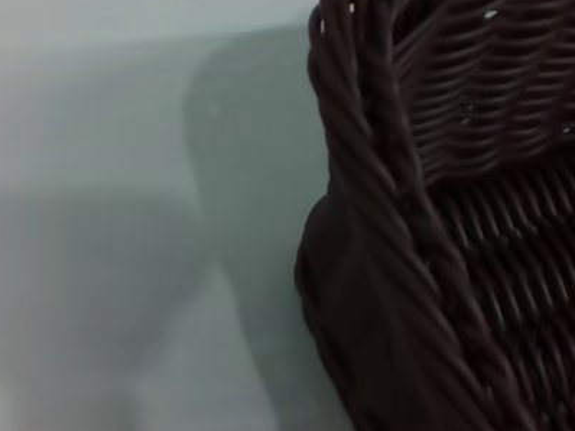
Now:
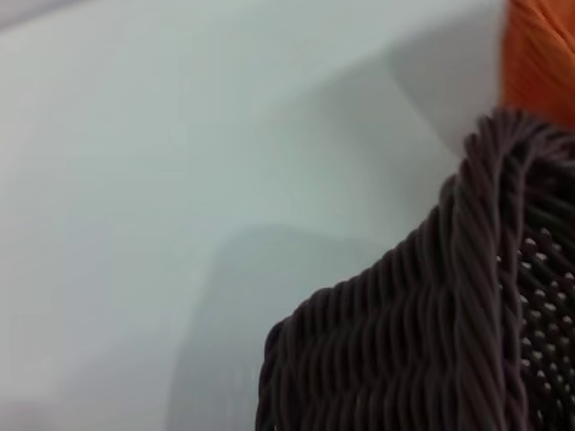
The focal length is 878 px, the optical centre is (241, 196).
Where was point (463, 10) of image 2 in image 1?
out of view
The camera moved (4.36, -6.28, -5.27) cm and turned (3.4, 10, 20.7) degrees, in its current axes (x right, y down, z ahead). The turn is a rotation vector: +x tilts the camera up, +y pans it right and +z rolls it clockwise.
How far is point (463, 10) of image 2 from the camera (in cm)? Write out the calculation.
In image 1: out of view, so can't triangulate
Estimated depth ≈ 54.7 cm
